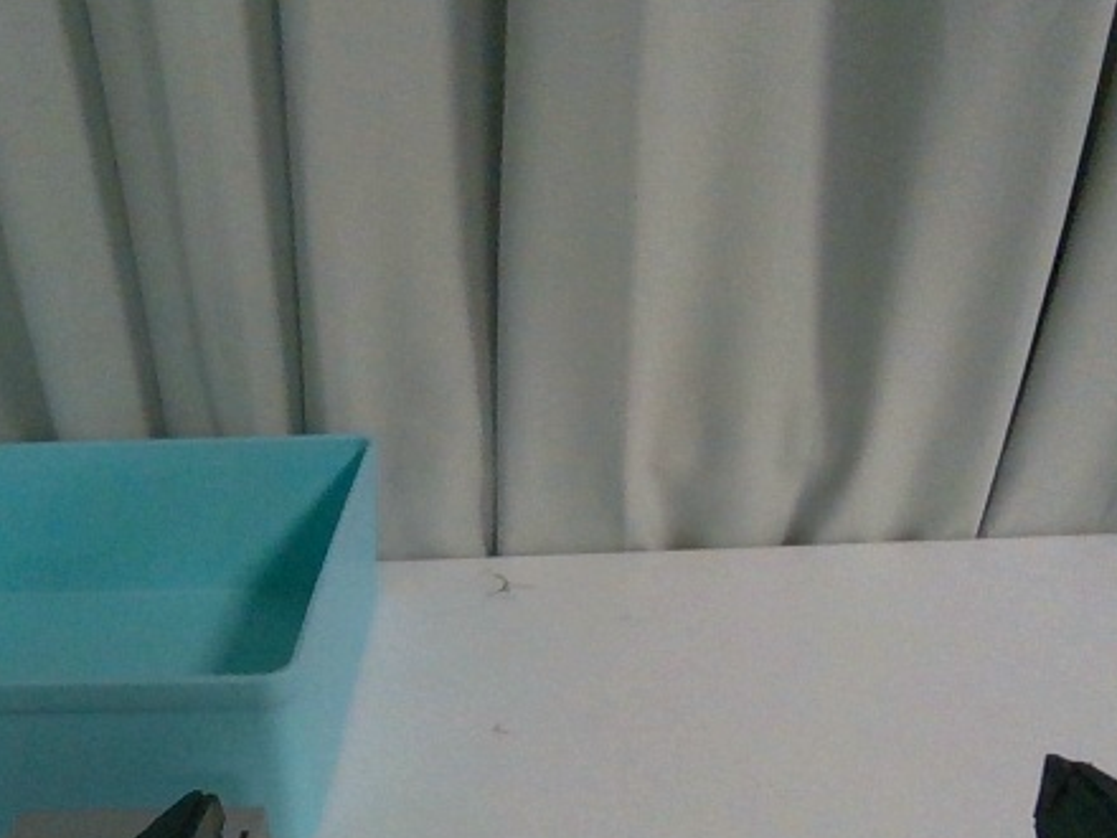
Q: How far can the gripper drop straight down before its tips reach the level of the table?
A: 11in
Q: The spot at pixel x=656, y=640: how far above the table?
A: 0in
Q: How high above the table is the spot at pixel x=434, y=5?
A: 13in
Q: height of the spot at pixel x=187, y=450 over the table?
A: 4in
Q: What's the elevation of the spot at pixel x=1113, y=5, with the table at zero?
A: 13in
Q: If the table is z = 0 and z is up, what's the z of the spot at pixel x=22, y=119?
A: 11in
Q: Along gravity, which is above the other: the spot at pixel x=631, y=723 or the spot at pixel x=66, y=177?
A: the spot at pixel x=66, y=177
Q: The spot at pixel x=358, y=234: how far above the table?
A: 9in
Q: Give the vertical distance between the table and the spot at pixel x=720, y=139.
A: 10in
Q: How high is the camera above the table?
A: 13in
